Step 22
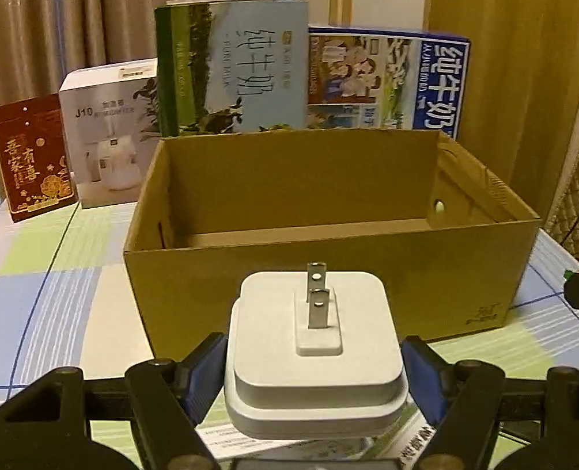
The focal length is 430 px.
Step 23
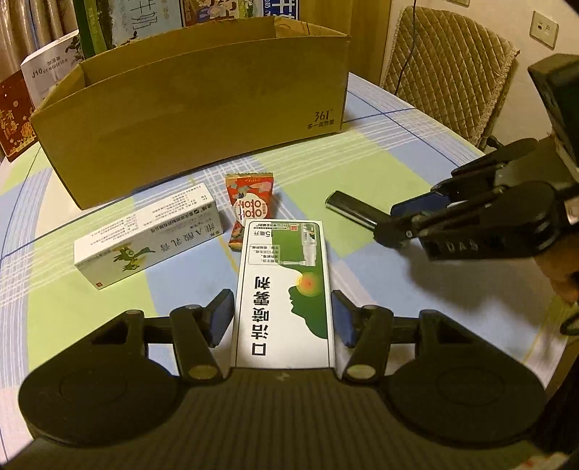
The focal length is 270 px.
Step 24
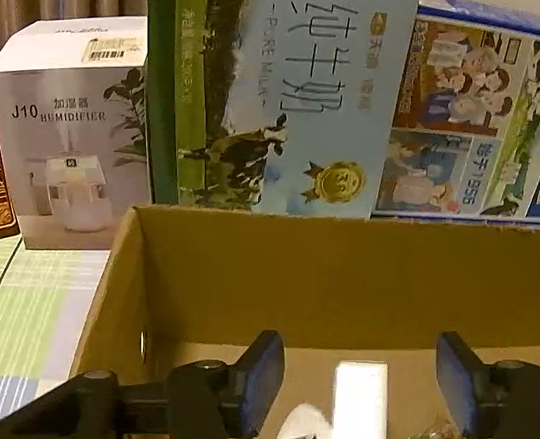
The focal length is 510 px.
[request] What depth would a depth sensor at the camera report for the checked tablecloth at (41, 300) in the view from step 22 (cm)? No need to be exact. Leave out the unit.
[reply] 42
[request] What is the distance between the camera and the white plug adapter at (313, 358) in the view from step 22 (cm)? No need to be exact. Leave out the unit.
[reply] 12
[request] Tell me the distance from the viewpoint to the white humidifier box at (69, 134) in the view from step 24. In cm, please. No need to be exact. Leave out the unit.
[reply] 39
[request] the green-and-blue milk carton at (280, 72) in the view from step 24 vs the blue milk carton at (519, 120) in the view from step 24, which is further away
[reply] blue milk carton
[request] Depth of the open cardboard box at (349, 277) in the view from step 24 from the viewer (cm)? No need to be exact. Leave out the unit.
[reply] 34
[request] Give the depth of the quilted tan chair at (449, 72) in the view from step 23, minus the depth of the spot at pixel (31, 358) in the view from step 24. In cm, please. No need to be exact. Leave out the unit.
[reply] 24
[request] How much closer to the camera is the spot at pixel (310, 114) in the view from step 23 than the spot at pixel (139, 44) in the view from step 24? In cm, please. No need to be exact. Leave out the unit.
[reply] 9
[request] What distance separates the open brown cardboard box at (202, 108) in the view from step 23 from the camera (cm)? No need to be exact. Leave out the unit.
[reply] 23
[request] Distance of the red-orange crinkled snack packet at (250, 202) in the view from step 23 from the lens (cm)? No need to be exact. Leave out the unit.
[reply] 22
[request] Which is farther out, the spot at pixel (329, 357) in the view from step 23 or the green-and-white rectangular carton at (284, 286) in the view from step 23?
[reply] green-and-white rectangular carton at (284, 286) in the view from step 23
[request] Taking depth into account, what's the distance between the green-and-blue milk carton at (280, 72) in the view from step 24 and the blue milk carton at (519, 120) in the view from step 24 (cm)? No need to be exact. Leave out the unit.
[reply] 25
